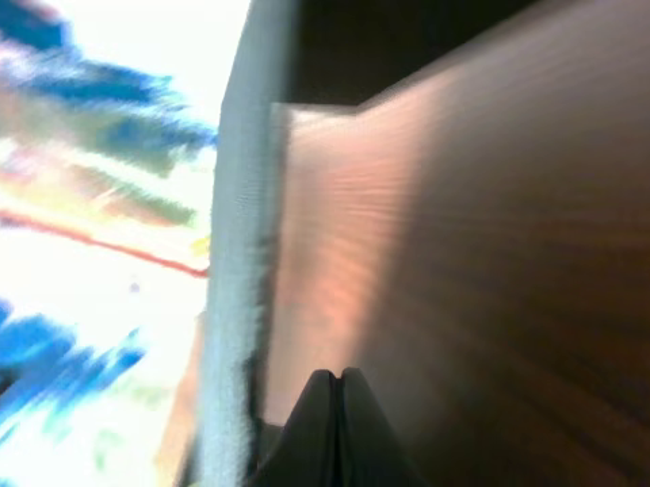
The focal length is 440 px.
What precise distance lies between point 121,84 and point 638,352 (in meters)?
0.998

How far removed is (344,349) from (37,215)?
847 millimetres

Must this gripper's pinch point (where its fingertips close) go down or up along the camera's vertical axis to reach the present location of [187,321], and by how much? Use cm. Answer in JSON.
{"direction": "down", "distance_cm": 13.9}

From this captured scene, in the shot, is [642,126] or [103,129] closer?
[642,126]

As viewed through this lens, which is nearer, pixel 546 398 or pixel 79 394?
pixel 546 398

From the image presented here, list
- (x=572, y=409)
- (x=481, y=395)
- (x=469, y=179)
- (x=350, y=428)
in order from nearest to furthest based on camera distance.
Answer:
(x=350, y=428)
(x=572, y=409)
(x=481, y=395)
(x=469, y=179)

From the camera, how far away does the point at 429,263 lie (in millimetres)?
229

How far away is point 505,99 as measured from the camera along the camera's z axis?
212 mm

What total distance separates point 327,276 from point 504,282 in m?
0.194

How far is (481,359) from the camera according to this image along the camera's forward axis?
0.575ft

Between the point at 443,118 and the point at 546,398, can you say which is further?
the point at 443,118

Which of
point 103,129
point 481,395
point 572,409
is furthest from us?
point 103,129

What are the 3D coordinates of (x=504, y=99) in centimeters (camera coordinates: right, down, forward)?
(8.8, -7.0, 21.2)

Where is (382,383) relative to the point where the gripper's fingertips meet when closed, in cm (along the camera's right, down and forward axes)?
(3.0, 4.1, 14.0)

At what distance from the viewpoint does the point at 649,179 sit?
0.439 ft

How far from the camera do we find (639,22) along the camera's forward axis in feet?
0.501

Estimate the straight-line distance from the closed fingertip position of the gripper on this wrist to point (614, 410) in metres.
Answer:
0.087

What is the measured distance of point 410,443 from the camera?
0.656ft

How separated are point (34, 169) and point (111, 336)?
1.222 feet

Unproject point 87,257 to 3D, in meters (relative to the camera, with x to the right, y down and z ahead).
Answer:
(-0.496, 0.030, 0.919)

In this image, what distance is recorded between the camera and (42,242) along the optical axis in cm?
89.1

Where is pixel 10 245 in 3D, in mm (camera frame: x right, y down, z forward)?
(-626, 4, 874)

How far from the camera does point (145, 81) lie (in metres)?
0.915

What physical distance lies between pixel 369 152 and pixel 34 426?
3.104ft

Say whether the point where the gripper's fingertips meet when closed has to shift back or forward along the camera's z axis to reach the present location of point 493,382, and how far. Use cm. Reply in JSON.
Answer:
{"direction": "forward", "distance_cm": 7.1}

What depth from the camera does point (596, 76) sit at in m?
0.164

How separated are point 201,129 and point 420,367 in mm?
869
